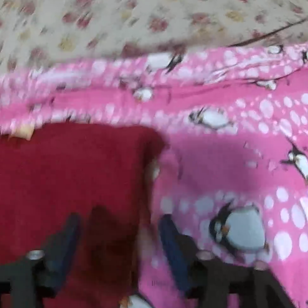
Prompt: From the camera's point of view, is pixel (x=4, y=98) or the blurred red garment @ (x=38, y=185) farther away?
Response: pixel (x=4, y=98)

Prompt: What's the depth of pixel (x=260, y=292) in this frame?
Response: about 5.3 cm

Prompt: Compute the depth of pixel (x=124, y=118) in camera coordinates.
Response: about 24.3 cm

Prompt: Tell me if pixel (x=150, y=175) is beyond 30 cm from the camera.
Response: no

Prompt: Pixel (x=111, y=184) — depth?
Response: about 14.5 cm

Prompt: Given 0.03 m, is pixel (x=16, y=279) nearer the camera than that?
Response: no

